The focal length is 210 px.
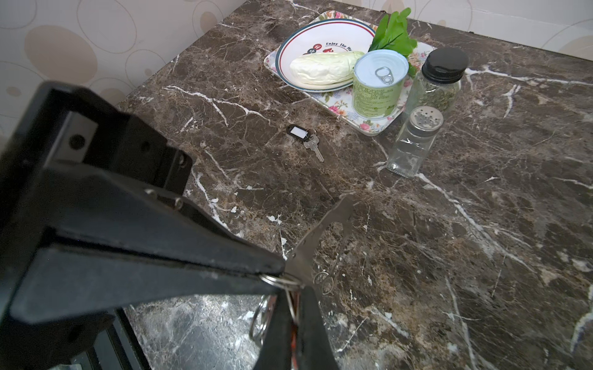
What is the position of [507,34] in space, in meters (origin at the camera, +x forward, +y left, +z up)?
(0.389, -0.396, 0.263)

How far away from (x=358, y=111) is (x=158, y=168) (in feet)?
0.995

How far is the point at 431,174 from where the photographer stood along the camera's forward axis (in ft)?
0.944

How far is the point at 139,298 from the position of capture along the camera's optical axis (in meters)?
0.070

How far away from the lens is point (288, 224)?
11.53 inches

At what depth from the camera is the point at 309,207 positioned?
298 mm

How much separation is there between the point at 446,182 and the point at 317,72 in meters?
0.256

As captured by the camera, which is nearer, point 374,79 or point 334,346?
point 334,346

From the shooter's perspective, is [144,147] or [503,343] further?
[503,343]

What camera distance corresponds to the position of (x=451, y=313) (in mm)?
219

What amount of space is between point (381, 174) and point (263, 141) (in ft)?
0.658

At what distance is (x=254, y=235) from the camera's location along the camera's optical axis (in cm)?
29.5

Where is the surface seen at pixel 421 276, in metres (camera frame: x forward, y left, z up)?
(0.238, -0.143, -0.101)

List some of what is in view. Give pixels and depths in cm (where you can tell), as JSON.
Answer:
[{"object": "bare key", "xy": [323, 230], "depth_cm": 28.0}, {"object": "black tag", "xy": [298, 132], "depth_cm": 35.9}, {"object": "thin wire ring", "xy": [278, 281]}]

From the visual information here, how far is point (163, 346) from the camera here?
254mm

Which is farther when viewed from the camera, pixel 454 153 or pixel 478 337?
pixel 454 153

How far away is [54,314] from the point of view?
0.063 m

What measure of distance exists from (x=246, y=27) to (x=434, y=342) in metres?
0.691
